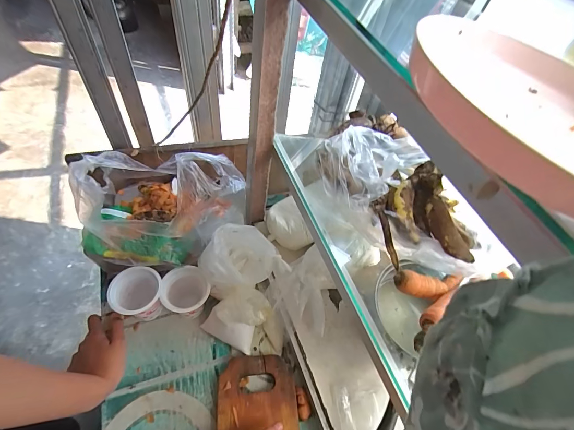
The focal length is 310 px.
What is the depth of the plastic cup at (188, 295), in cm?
48.4
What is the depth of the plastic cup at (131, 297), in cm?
47.0
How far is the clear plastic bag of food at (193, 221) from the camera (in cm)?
45.6
